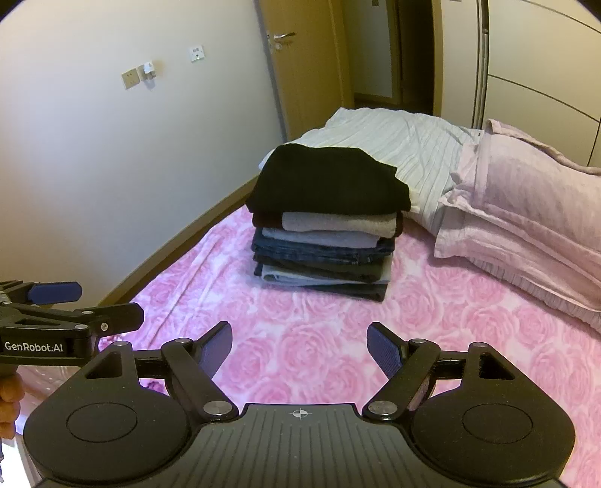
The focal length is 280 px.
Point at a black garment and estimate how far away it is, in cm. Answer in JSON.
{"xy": [368, 273], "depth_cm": 52.7}
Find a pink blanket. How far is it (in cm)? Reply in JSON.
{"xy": [299, 344], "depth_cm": 52.1}
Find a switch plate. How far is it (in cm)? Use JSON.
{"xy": [130, 77], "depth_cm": 93.3}
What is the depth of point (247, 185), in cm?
189.6
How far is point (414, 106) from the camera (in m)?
2.38
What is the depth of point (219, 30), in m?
1.11
